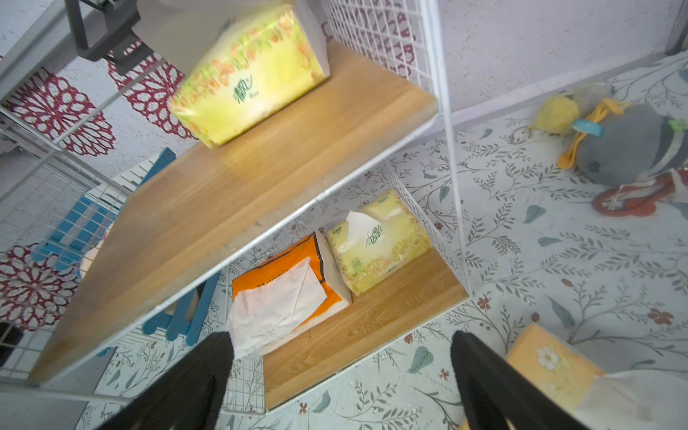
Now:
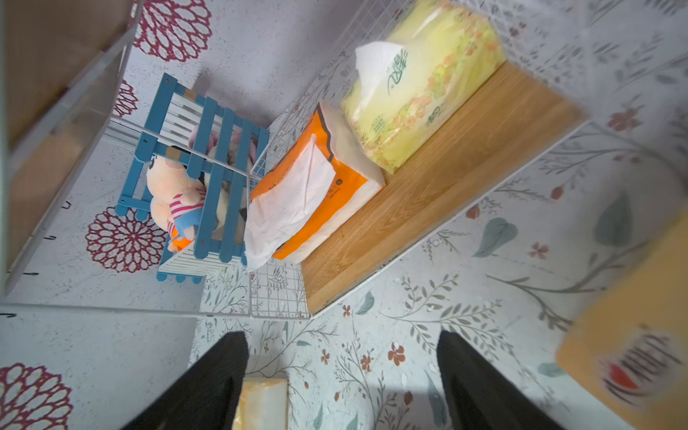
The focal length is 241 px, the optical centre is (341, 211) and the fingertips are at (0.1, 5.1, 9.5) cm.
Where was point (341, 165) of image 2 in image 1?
[329, 288]
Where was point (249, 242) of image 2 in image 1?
[230, 333]
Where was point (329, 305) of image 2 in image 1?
[287, 401]
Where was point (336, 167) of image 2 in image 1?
[325, 289]
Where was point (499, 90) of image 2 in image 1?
[428, 263]
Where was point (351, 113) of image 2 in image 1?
[337, 246]
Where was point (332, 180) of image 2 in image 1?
[323, 300]
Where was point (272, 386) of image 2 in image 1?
out of view
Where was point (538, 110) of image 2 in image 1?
[447, 284]
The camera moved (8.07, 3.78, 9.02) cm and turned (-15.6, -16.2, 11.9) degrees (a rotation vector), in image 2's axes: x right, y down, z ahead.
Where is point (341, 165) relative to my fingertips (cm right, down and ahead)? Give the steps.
Same point in image 1: (329, 288)
Lens distortion: small
Corrected for the turn = (329, 288) rotated by (15.6, 16.2, -11.9) degrees = (406, 215)
Disparity in x = 406 − 341 = 65 px
Pixels from centre = 406 − 341 = 65 px
Depth = (focal length × move right − pixels from centre × move ahead) ÷ disparity = (241 × 8.07 − 65 × 9.02) ÷ 65 = (1944.87 − 586.3) ÷ 65 = 1358.57 ÷ 65 = 20.9 cm
Right of the camera ≈ 0.1 cm
Down from the camera ≈ -3.7 cm
Offset = (right, down, depth) − fingertips = (0.1, -3.7, 20.9) − (0.1, 5.1, 9.5) = (0.0, -8.8, 11.4) cm
Between the fingers? no
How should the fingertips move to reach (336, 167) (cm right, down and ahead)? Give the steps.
Same point in image 1: (325, 289)
Lens distortion: small
Corrected for the turn = (325, 289) rotated by (15.6, 16.2, -11.9) degrees = (403, 217)
Disparity in x = 403 − 336 = 67 px
Pixels from centre = 403 − 341 = 62 px
Depth = (focal length × move right − pixels from centre × move ahead) ÷ disparity = (241 × 8.07 − 62 × 9.02) ÷ 67 = (1944.87 − 559.24) ÷ 67 = 1385.63 ÷ 67 = 20.7 cm
Right of the camera ≈ -0.4 cm
Down from the camera ≈ -3.5 cm
Offset = (right, down, depth) − fingertips = (-0.4, -3.5, 20.7) − (0.1, 5.1, 9.5) = (-0.5, -8.6, 11.2) cm
Between the fingers? no
